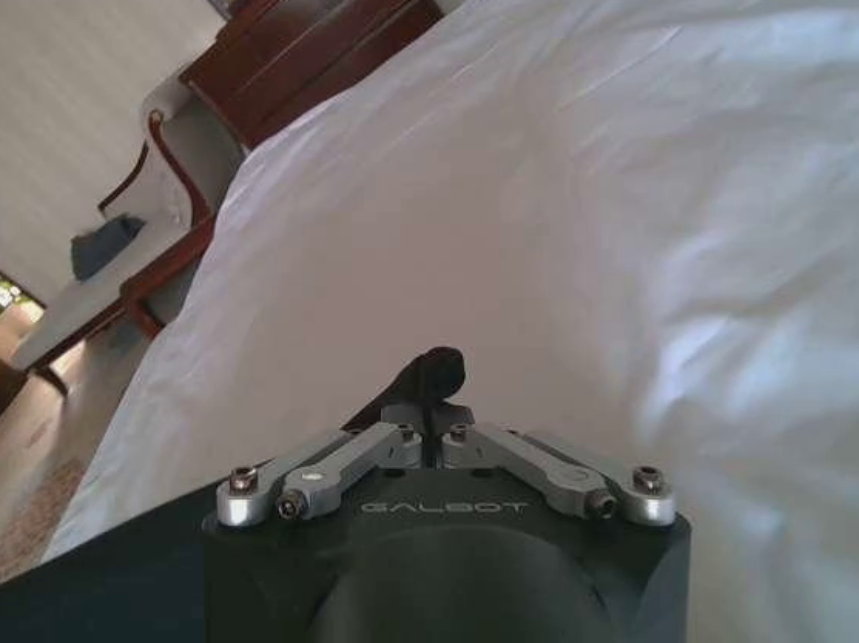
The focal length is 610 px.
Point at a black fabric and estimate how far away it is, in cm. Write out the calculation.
Pixel: (94, 249)
Edge pixels: (73, 264), (133, 218)
Apparent size = sqrt((133 - 73)^2 + (264 - 218)^2) = 76 px
Real size ≈ 43.3 cm
Depth = focal length * real size / apparent size = 610 * 43.3 / 76 = 347.5 cm
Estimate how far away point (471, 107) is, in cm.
80.8
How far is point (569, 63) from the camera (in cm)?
68.1
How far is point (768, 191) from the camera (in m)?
0.385
